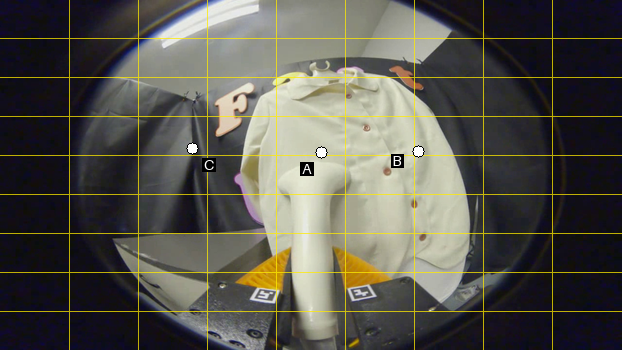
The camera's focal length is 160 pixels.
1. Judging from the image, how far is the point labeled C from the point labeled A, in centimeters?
75.0cm
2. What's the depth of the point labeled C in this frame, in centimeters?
62.8cm
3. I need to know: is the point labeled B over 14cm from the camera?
yes
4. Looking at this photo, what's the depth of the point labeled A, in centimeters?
26.7cm
